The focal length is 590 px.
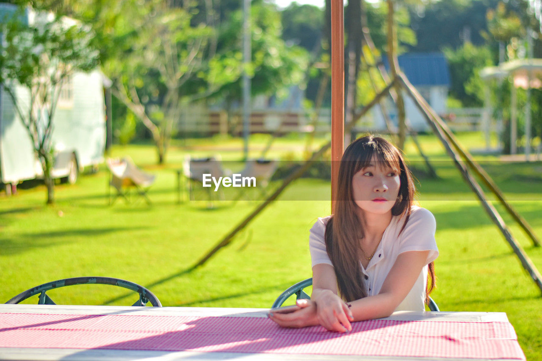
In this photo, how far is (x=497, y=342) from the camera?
161 centimetres

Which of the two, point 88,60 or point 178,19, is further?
point 178,19

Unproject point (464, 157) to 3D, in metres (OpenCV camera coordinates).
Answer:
(1.85, -0.22, 5.63)

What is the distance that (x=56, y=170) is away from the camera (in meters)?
12.1

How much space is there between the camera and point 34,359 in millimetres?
1557

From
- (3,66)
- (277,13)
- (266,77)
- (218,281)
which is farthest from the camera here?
(277,13)

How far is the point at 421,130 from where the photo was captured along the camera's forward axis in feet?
102

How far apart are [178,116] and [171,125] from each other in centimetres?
715

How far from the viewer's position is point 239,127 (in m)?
30.8

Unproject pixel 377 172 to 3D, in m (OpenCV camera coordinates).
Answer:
(0.38, -0.03, 2.11)

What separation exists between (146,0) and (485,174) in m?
15.1

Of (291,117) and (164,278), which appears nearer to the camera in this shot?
(164,278)

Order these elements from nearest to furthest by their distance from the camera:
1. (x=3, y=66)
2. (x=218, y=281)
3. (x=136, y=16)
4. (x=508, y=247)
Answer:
(x=218, y=281) → (x=508, y=247) → (x=3, y=66) → (x=136, y=16)

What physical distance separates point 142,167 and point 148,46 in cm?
393

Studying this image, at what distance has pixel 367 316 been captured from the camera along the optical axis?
6.13 feet

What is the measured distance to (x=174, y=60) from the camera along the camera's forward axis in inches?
851

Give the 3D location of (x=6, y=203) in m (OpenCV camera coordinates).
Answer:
(-4.58, 0.40, 10.16)

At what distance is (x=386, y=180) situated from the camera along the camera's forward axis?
2104 mm

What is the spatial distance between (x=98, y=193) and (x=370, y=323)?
1068cm

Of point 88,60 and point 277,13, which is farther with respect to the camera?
point 277,13

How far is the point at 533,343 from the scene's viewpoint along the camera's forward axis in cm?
379

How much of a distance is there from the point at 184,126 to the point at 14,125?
1668 cm

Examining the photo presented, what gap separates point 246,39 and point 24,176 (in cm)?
1081
